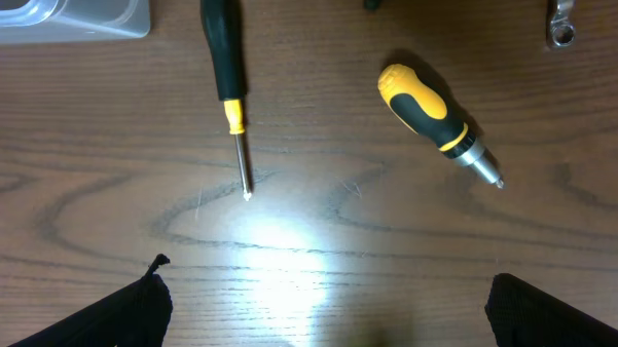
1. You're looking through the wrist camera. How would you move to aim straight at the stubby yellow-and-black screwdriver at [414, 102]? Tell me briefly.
I'd say 5.5cm to the right and 2.8cm up.
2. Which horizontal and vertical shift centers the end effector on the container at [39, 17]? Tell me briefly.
Translate 12.5cm to the left and 7.5cm up.
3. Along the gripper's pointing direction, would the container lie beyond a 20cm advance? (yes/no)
No.
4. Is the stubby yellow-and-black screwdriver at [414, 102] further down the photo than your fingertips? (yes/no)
No.
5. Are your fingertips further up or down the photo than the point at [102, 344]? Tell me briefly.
In the photo, the fingertips appear further up.
